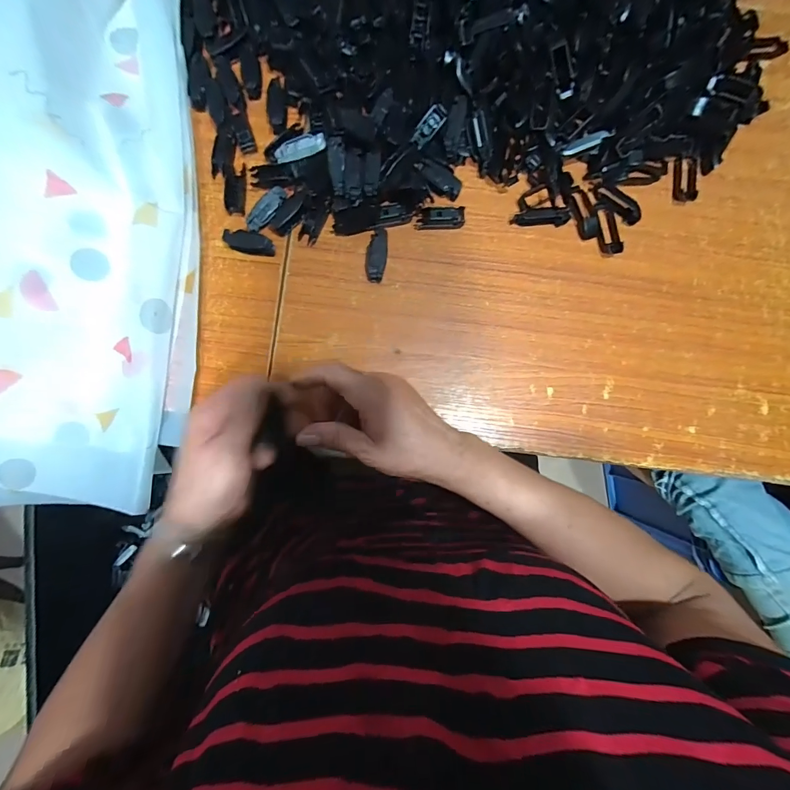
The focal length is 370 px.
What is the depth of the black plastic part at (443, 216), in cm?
37.5
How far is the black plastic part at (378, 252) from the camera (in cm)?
36.6
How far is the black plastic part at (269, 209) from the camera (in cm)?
36.6
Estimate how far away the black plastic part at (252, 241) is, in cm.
36.6
